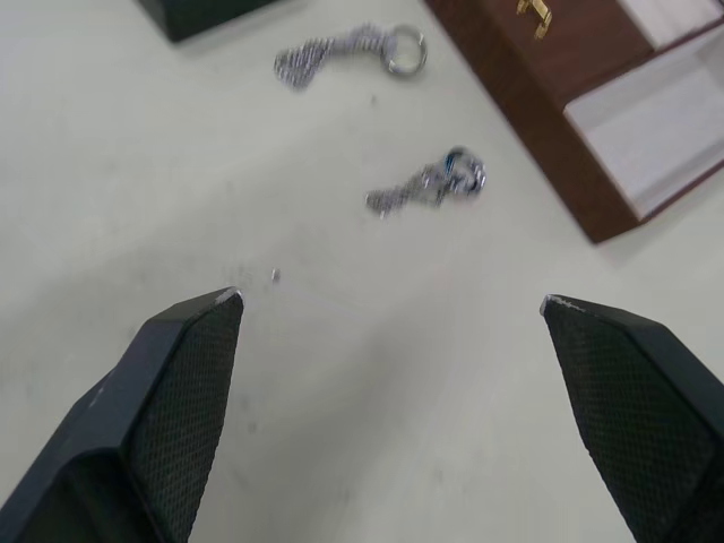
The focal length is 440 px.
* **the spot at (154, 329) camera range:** 7 cm
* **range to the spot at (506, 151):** 21 cm
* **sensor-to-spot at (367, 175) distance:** 19 cm
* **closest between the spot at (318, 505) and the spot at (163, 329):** the spot at (163, 329)
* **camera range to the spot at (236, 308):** 10 cm
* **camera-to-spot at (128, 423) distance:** 6 cm
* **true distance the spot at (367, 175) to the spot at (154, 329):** 13 cm
